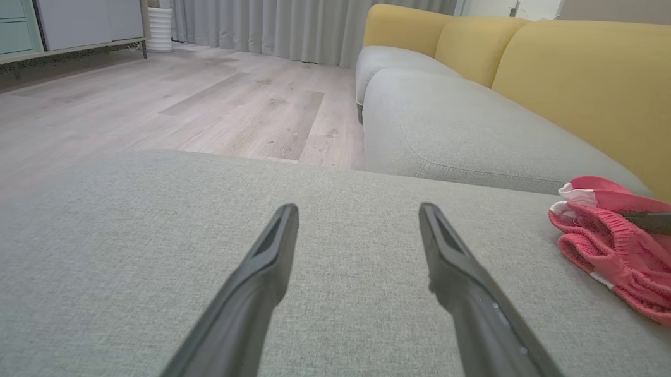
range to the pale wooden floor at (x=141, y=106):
1.6 metres.
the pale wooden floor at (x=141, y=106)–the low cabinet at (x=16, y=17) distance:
0.7 metres.
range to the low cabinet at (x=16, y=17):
1.5 metres.
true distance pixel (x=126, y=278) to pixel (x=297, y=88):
2.2 metres.
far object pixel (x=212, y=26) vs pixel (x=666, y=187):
Pixel (x=212, y=26).
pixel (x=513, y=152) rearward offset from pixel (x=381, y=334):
0.4 metres.
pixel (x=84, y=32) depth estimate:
1.9 metres.
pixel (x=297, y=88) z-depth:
2.3 metres.
